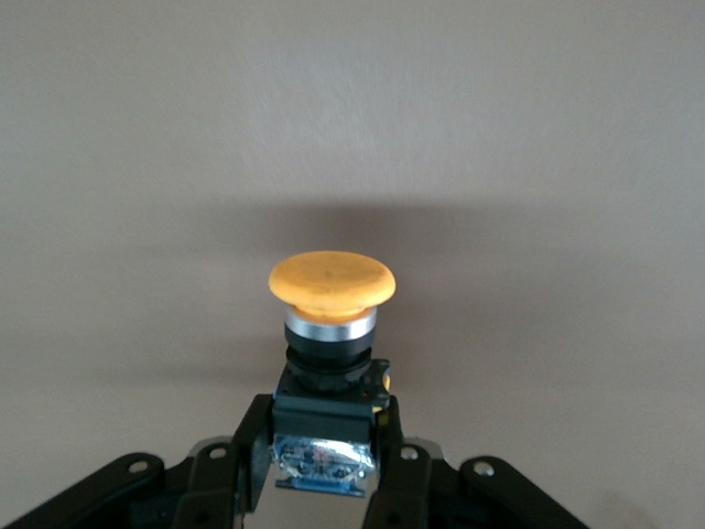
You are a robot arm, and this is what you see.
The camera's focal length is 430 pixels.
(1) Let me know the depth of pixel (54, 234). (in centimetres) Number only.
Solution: 24.4
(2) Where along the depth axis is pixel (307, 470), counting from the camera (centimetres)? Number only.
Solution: 14.5
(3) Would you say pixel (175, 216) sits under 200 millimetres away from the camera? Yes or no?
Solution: no
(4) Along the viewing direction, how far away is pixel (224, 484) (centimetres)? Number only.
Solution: 10.4
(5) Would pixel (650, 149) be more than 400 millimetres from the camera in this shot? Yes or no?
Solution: no
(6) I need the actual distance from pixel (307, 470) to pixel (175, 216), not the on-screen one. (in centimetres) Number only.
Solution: 16.1
